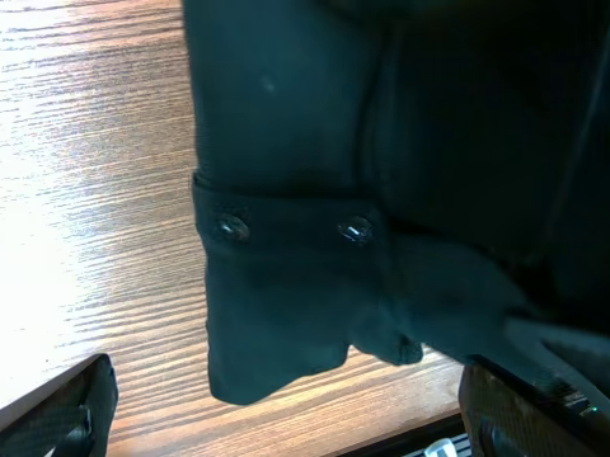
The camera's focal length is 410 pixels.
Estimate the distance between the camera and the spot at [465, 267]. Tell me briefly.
Close to 17.0 centimeters.

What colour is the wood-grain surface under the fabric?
Light brown

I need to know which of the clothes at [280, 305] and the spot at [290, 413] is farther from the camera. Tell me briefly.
The more distant is the spot at [290, 413].

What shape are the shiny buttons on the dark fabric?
The buttons are round.

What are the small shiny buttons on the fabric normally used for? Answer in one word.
Fastening

